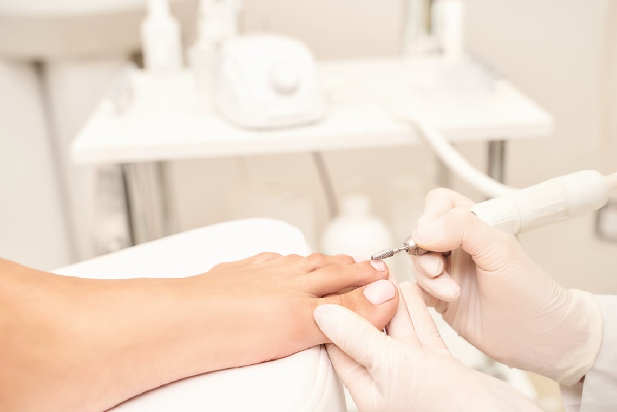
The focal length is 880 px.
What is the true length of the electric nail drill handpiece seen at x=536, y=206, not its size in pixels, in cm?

It's about 16.6 cm long.

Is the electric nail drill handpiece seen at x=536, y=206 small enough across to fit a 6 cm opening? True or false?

true

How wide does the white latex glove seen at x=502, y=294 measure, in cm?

That'd be about 8.2 cm.

